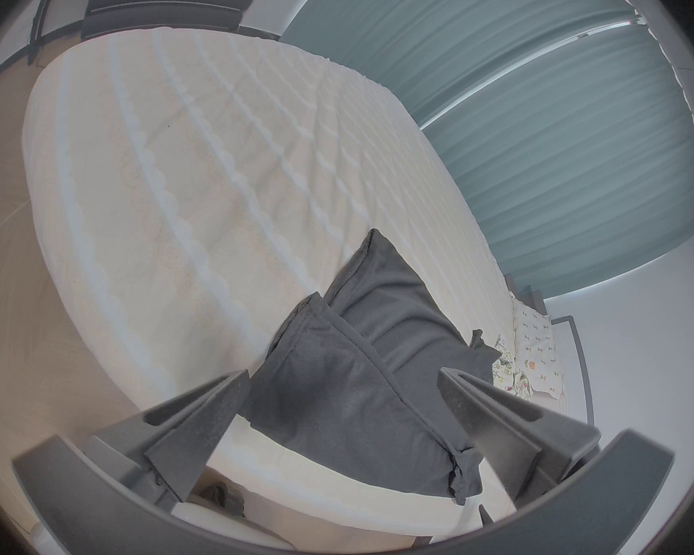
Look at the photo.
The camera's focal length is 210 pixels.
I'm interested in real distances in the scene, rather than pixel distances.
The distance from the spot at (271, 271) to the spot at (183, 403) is 14 cm.
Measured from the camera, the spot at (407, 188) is 48 cm away.
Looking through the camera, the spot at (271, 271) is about 18 cm away.
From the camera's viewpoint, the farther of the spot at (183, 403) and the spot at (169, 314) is the spot at (169, 314).
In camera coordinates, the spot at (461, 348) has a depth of 41 cm.
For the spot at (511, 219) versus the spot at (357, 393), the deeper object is the spot at (511, 219).
